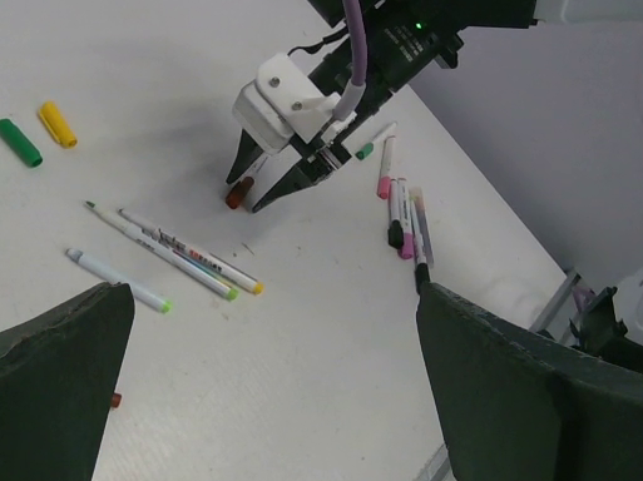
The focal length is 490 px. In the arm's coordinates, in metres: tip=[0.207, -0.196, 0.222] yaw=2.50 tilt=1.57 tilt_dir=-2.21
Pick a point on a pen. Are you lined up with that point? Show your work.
Pen: at (129, 229)
Spot straight below the gripper: (100, 457)
Gap right in the image ≈ -0.018 m, after correcting for the viewing angle (in raw pixels, the point is right of the landing spot)
Gap up in the image ≈ 0.159 m
Image right, in the arm's axes = (cos(yaw), sin(yaw)) = (cos(2.50), sin(2.50)) = (-0.801, 0.598)
Image up, in the arm's axes = (-sin(yaw), cos(yaw)) = (-0.598, -0.801)
Move = gap right · image right + gap up · image up = -0.018 · (-0.801, 0.598) + 0.159 · (-0.598, -0.801) = (-0.081, -0.138) m
Goal = tip + move = (0.207, -0.196) + (-0.081, -0.138) = (0.126, -0.334) m
Distance to move = √((-0.081)² + (-0.138)²) = 0.160 m
Lined up (within 0.02 m)? 0.160 ≥ 0.02, so no
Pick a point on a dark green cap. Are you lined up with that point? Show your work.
Dark green cap: at (10, 132)
Spot straight below the gripper: (100, 457)
Gap right in the image ≈ -0.120 m
Gap up in the image ≈ 0.207 m
Image right, in the arm's axes = (cos(yaw), sin(yaw)) = (cos(2.50), sin(2.50)) = (-0.801, 0.598)
Image up, in the arm's axes = (-sin(yaw), cos(yaw)) = (-0.598, -0.801)
Move = gap right · image right + gap up · image up = -0.120 · (-0.801, 0.598) + 0.207 · (-0.598, -0.801) = (-0.028, -0.238) m
Goal = tip + move = (0.207, -0.196) + (-0.028, -0.238) = (0.179, -0.434) m
Distance to move = √((-0.028)² + (-0.238)²) = 0.240 m
Lined up (within 0.02 m)? 0.240 ≥ 0.02, so no
